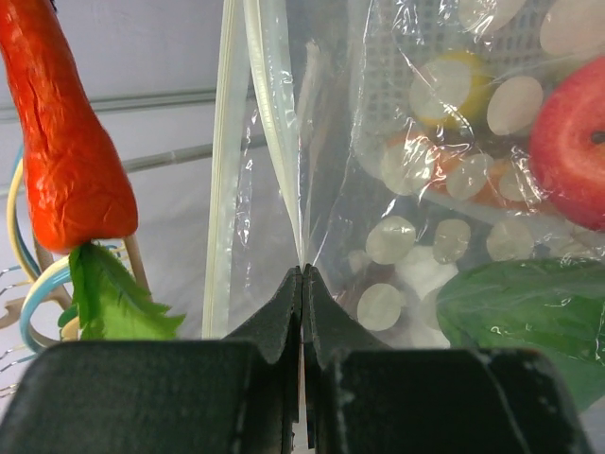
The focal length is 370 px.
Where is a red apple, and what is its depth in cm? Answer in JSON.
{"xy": [568, 134], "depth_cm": 13.1}
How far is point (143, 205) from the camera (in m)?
0.76
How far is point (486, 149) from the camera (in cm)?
14.4
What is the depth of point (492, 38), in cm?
13.8
